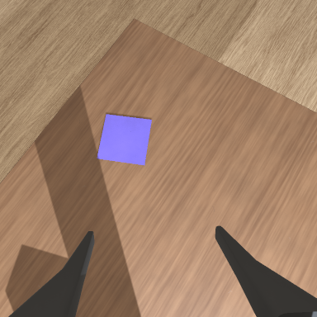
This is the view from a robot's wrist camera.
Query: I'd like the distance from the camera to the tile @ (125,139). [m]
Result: 0.375
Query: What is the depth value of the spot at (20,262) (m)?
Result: 0.328
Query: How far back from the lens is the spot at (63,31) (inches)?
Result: 54.4
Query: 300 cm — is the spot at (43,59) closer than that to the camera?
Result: yep
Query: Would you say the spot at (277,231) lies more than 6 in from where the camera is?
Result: yep
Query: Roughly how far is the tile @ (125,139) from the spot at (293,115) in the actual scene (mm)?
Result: 277
